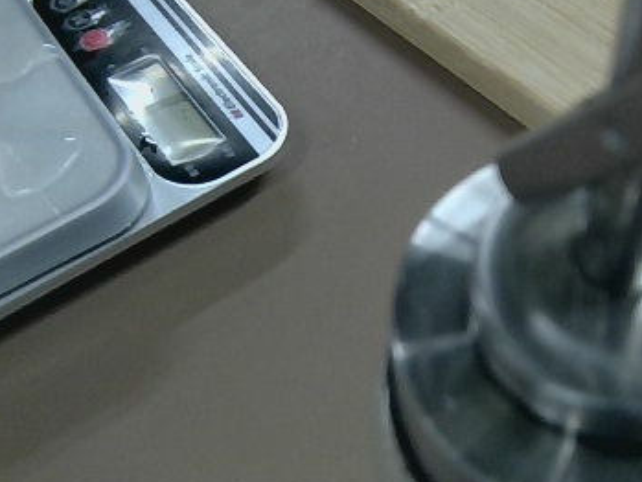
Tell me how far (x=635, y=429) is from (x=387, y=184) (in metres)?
0.243

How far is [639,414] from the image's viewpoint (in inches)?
3.00

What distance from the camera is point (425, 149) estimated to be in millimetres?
324

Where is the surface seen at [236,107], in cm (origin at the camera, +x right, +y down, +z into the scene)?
(-3.0, -4.8, 32.0)

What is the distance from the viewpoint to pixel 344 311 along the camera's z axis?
0.940 ft

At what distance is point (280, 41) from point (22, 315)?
0.153 metres

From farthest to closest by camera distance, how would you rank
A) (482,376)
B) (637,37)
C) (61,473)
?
(61,473)
(482,376)
(637,37)

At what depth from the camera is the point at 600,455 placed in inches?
3.13

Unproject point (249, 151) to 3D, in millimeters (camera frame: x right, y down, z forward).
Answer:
(-25, -31, 306)

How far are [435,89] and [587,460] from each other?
276 mm

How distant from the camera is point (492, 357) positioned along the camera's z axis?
3.31 inches

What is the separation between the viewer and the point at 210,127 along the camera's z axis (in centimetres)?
31.5

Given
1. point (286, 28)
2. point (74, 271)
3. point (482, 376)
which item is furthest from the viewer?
point (286, 28)

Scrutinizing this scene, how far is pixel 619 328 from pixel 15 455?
0.775 ft

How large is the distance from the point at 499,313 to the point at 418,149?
24.5cm

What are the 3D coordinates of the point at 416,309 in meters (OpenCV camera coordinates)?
(0.010, 0.008, 0.092)

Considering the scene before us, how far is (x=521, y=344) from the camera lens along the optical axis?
82 mm

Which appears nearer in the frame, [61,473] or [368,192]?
[61,473]

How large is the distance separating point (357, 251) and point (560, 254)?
21.5cm

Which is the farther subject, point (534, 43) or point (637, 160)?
point (534, 43)

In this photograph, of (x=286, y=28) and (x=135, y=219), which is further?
(x=286, y=28)

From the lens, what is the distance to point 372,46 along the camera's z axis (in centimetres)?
36.1

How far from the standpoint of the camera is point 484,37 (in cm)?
33.2
